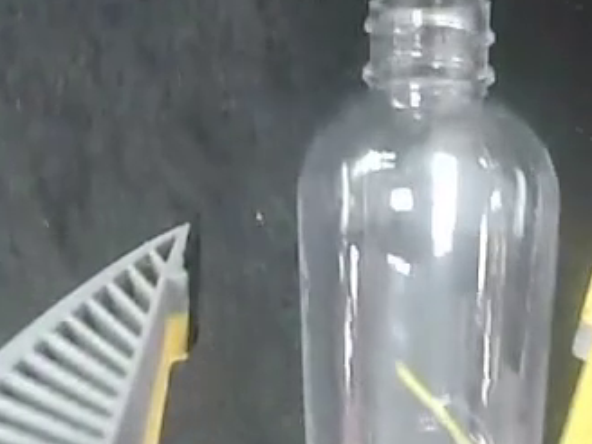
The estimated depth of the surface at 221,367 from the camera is 17.7 centimetres.
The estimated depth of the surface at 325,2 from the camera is 14.3 centimetres.
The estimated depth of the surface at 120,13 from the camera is 15.0 centimetres.
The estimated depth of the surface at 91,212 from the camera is 16.8 centimetres.
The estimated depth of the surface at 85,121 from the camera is 16.0 centimetres.
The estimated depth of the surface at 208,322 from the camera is 17.4 centimetres.
